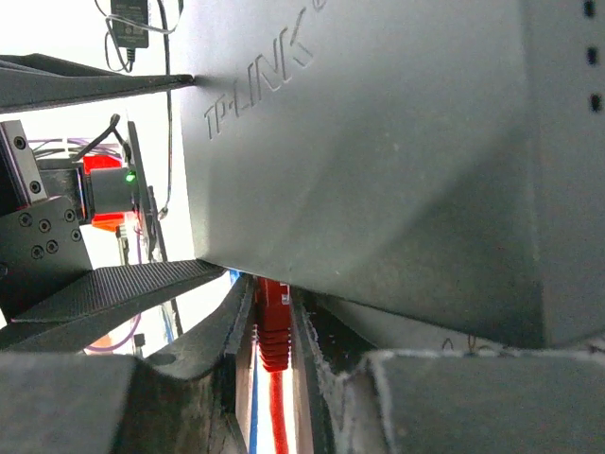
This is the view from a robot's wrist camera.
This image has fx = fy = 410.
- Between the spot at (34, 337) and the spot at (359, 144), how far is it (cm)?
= 13.3
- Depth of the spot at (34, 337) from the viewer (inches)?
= 5.3
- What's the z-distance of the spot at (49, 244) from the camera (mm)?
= 174
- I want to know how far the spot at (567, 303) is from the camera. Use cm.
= 4.7
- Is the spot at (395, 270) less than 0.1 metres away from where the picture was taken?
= yes
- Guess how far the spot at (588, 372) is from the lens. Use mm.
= 34
